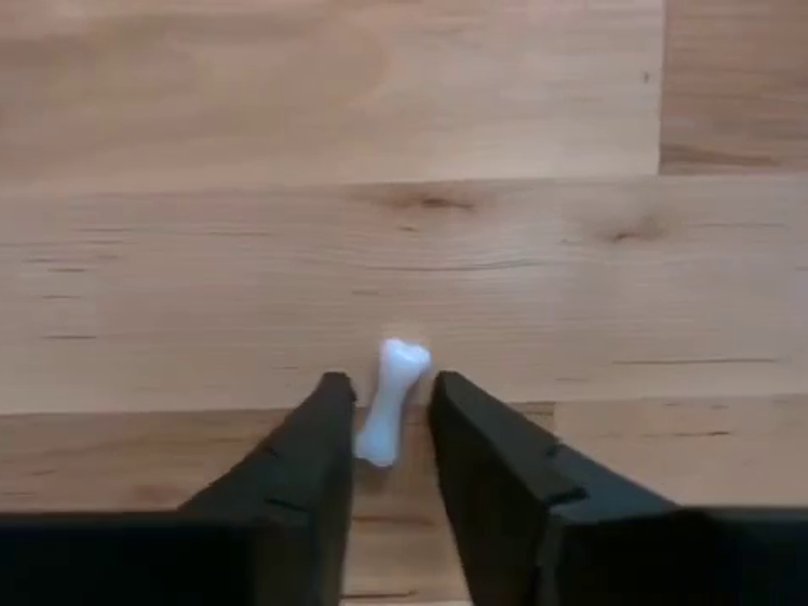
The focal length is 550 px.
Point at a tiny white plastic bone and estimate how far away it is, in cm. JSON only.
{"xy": [403, 356], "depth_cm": 10.3}
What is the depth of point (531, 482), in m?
0.064
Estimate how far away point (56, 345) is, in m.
0.105
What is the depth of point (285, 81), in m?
0.098
